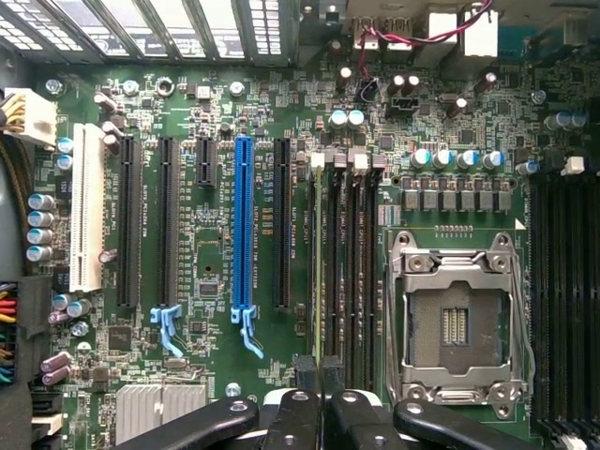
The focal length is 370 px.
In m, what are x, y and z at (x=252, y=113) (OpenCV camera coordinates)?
(-0.026, -0.065, 0.206)

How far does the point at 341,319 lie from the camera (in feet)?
0.661

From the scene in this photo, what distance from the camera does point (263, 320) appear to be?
0.667ft

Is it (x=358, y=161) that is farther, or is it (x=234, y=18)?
(x=358, y=161)

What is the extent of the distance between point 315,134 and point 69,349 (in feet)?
0.589

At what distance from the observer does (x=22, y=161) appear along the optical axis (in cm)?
19.4

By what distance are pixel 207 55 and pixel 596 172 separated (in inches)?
8.63

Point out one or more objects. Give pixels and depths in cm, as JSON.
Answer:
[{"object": "green motherboard", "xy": [282, 103], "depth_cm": 20.7}]

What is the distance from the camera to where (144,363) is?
0.201 meters

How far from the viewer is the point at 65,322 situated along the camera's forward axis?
0.199 metres

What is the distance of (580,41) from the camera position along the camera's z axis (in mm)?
189

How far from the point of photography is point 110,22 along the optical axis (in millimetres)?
167

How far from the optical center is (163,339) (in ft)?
0.607

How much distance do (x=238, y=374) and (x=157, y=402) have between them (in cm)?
4.4

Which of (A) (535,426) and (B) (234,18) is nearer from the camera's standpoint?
(B) (234,18)

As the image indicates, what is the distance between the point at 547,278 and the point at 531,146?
7.6cm

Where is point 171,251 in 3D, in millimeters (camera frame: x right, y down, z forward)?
(-68, 12, 195)
